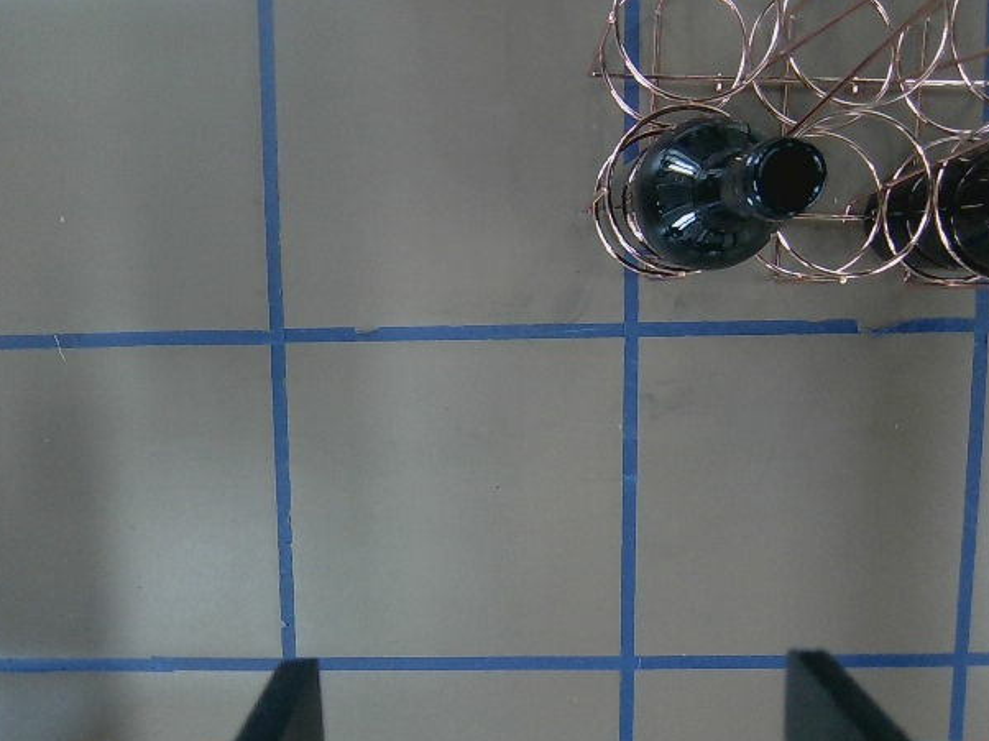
Q: How long is a straight line from the fingertips to the bottle @ column 712, row 194 in mm? A rough figure will do.
A: The separation between the fingertips and the bottle @ column 712, row 194 measures 236 millimeters.
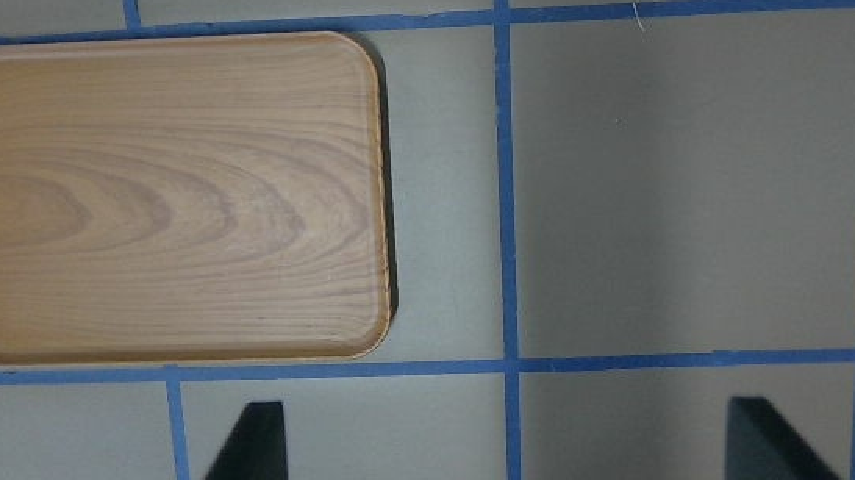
Q: How long is a straight line from the fingertips to the tray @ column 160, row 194 in mm? A rough figure will do.
A: The separation between the fingertips and the tray measures 398 millimeters.
